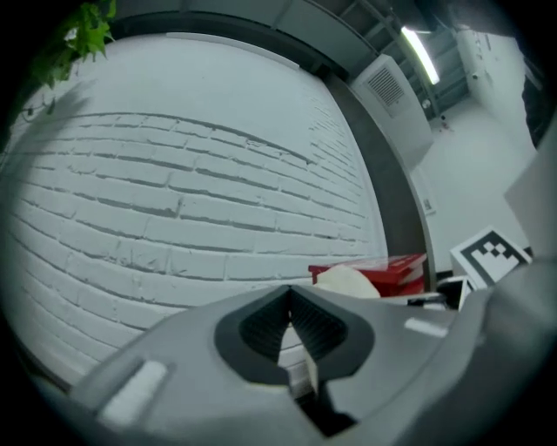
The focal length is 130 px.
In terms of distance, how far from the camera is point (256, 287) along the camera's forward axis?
0.281 meters

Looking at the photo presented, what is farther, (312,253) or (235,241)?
(312,253)

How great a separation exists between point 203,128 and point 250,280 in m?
0.461

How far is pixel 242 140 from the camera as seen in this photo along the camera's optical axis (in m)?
0.376

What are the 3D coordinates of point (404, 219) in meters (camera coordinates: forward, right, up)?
(0.504, 0.595, 0.008)

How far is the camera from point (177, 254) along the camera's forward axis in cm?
22.2

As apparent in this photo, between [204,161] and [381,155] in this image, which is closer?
[204,161]

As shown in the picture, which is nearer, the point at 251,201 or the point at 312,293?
the point at 312,293

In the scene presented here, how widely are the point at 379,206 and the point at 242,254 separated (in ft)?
2.440

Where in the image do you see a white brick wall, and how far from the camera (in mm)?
(174,192), 248 mm

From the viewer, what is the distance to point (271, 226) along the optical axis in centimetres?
34.5

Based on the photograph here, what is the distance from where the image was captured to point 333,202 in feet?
1.649

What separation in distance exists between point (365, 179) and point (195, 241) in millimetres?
880

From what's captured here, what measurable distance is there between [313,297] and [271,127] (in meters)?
0.568

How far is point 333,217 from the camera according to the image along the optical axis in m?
0.476

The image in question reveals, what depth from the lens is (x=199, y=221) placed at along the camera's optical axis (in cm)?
26.3

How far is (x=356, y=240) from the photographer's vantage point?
50.9 centimetres

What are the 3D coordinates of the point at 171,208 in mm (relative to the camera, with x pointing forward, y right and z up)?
(237, -246, 28)
